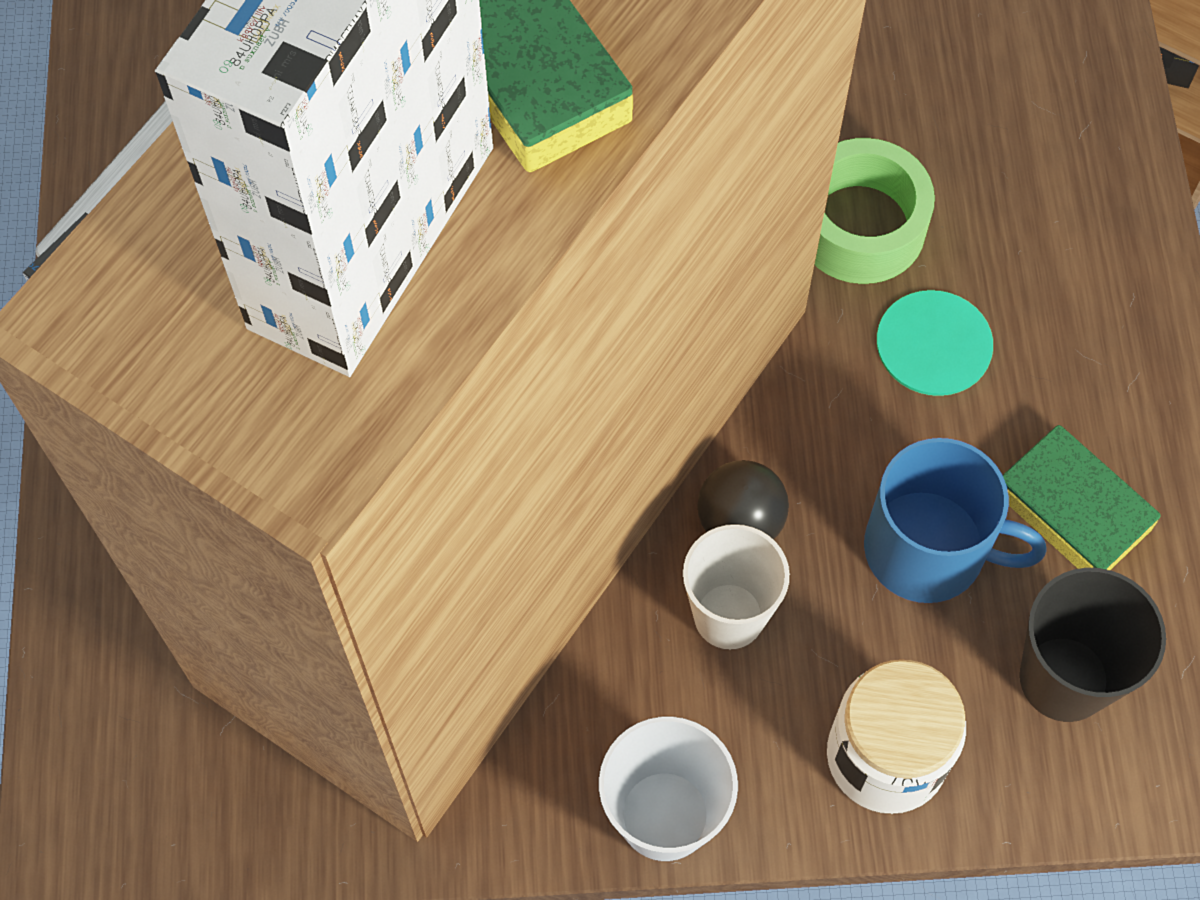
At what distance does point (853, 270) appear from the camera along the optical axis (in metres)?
1.535

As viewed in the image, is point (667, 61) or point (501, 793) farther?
point (501, 793)

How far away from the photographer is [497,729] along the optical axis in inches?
54.44

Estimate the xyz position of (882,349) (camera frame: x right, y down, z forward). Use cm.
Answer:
(21.9, -7.8, 152.3)

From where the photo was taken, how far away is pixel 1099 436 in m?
1.497

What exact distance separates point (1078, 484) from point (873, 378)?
0.176 m

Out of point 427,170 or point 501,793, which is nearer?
point 427,170

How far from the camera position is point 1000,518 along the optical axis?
1373mm

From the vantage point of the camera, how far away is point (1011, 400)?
1509mm

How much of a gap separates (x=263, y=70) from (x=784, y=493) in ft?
2.486

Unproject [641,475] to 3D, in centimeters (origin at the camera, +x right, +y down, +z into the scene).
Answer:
(2.8, 1.7, 134.7)

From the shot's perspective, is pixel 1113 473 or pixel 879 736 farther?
pixel 1113 473

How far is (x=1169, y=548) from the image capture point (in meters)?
1.459

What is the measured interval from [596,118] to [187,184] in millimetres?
202

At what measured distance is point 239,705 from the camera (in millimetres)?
1354

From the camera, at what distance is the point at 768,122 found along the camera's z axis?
1.139 metres

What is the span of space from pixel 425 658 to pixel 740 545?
34.4 centimetres
